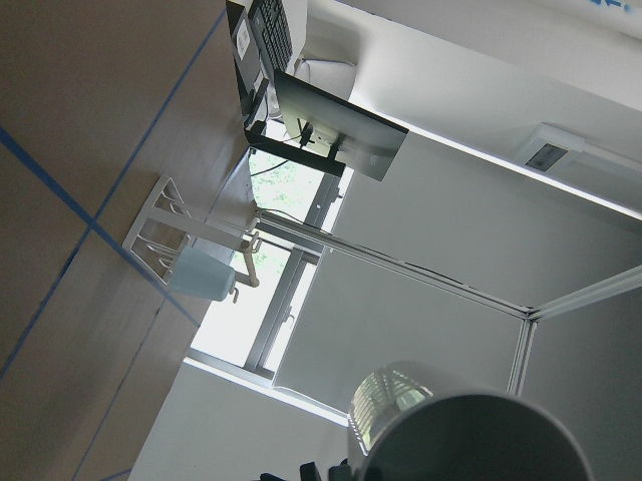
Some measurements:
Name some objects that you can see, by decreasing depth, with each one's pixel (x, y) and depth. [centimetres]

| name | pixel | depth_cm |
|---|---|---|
| black keyboard | [269, 21] | 120.7 |
| black computer monitor | [367, 142] | 113.3 |
| light blue cup | [195, 273] | 69.3 |

